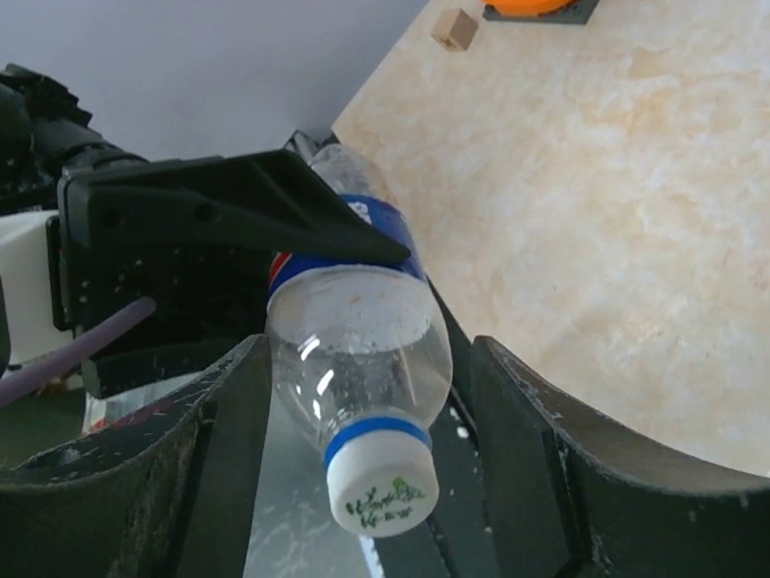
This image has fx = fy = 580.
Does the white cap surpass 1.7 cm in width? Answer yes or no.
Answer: Yes
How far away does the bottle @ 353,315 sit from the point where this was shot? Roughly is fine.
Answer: 20 cm
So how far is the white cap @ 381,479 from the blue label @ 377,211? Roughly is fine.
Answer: 13 cm
